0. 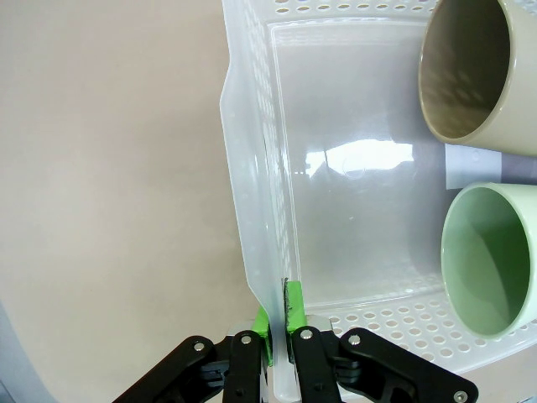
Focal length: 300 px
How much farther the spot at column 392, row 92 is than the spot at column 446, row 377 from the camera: ten centimetres.
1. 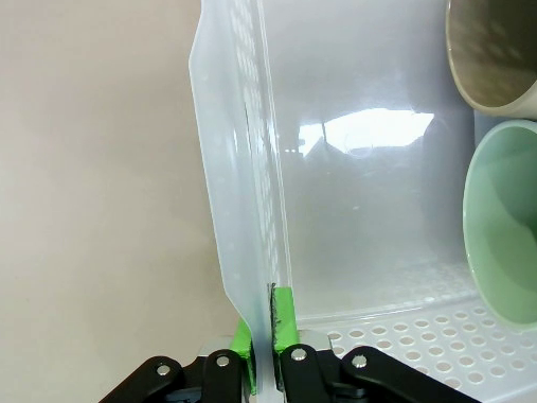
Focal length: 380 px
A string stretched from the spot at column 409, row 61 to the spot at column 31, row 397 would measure thirty-nine centimetres.
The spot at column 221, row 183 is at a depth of eleven centimetres.
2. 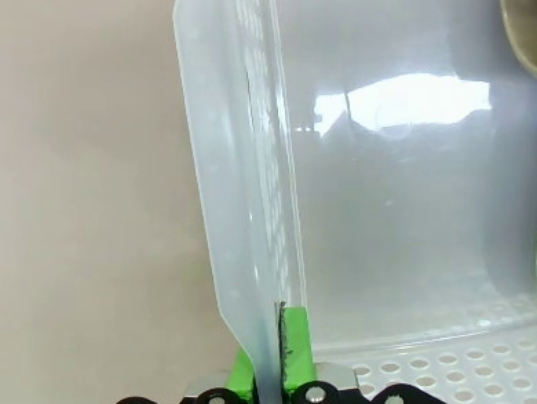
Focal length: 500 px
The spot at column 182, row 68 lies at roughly ten centimetres from the camera.
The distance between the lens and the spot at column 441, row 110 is nineteen centimetres.
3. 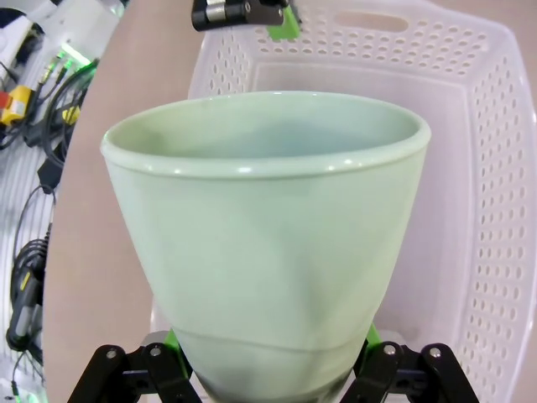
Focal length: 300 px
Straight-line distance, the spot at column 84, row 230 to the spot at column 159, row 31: twenty-three centimetres.
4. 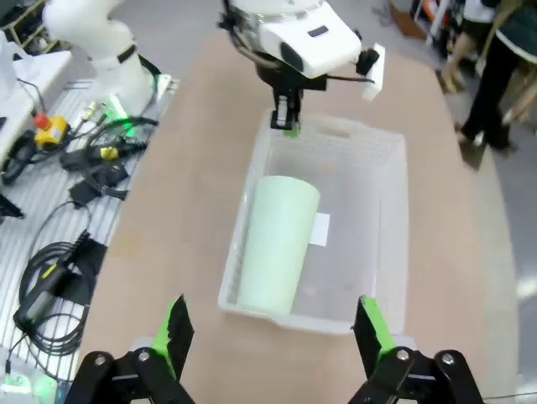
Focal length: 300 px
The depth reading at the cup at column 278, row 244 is thirty-three centimetres.
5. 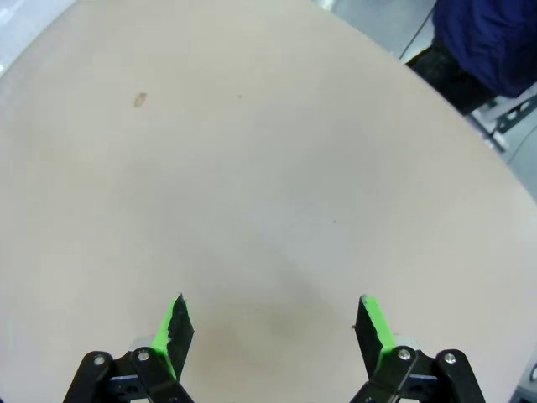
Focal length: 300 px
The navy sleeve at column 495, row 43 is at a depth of forty centimetres.
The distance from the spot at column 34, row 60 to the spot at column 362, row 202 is forty-one centimetres.
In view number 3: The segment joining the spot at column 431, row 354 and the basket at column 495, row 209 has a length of fourteen centimetres.
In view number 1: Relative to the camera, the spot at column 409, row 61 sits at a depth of eighteen centimetres.
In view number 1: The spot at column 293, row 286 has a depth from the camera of twenty-one centimetres.
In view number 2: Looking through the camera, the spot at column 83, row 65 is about nineteen centimetres away.
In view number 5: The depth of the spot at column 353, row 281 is twenty-six centimetres.
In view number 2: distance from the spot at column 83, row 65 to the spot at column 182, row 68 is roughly eleven centimetres
